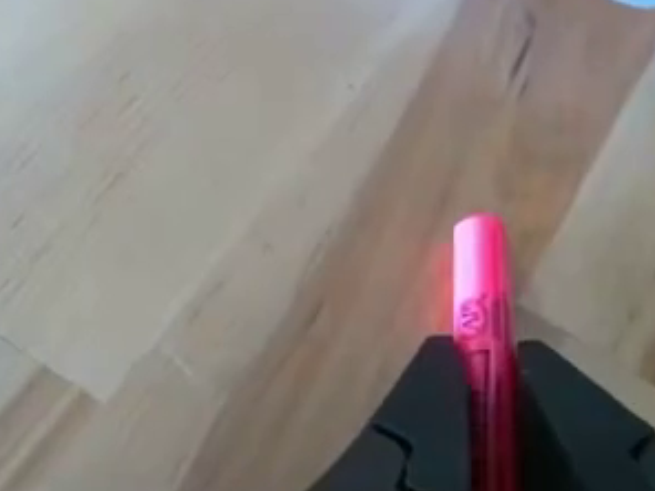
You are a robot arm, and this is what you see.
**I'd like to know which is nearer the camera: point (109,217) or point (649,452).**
point (649,452)

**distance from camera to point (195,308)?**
0.10 meters

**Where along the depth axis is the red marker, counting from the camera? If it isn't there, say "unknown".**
0.09 meters

